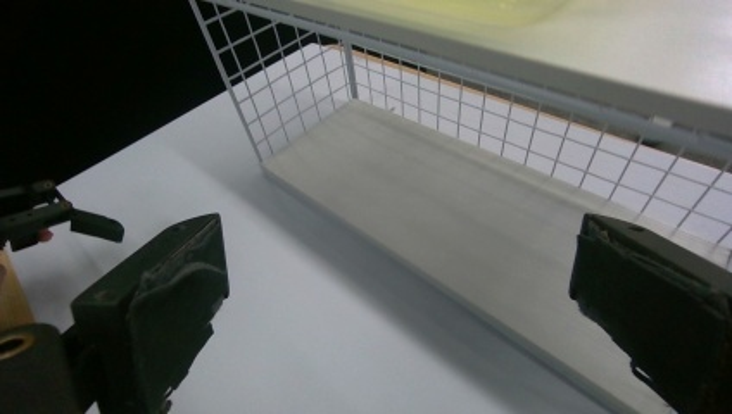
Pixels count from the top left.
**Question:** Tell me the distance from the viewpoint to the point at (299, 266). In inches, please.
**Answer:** 13.0

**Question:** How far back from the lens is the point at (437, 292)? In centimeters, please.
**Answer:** 29.6

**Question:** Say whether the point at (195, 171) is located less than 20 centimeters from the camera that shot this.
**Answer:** No.

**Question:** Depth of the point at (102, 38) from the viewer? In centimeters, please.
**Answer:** 75.8

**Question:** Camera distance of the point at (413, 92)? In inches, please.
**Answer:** 19.1

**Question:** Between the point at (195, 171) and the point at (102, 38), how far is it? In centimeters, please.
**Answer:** 55.4

